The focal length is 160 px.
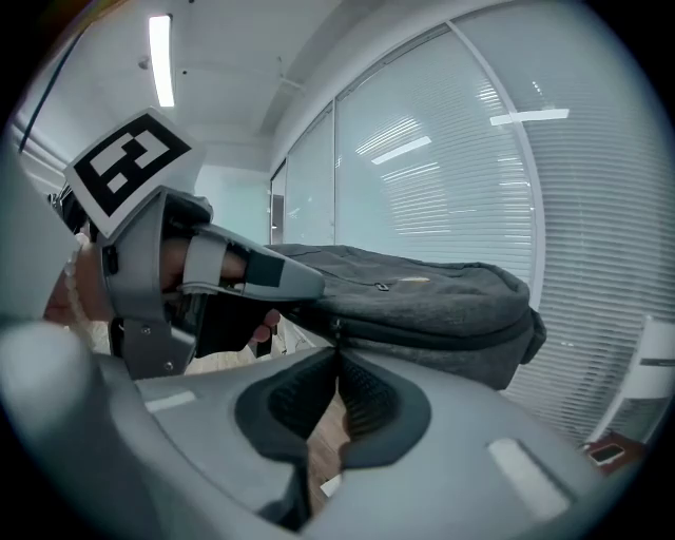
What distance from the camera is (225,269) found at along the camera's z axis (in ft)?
0.255

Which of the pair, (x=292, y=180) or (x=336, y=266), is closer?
(x=336, y=266)

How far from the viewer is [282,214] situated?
2.669 m

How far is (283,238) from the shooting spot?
6.903 feet

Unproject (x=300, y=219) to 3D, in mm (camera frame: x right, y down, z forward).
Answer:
(-433, -529, 1650)

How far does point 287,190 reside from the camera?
1.961 metres

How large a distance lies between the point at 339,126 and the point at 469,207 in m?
1.214

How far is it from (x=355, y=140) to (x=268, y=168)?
2.514 m

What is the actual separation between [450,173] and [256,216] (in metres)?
2.904

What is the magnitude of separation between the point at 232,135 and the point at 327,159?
2.661 m

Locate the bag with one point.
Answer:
(432, 300)

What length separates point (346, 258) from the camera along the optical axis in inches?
13.62

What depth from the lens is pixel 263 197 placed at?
8.666ft

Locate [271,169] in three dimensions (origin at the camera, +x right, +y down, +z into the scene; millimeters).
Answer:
(-1290, -1875, 2577)

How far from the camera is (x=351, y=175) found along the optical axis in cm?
99.4

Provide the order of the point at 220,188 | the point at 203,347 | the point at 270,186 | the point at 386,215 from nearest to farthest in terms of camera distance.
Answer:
the point at 203,347
the point at 386,215
the point at 220,188
the point at 270,186

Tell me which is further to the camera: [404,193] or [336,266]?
[404,193]

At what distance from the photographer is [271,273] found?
9.4 cm
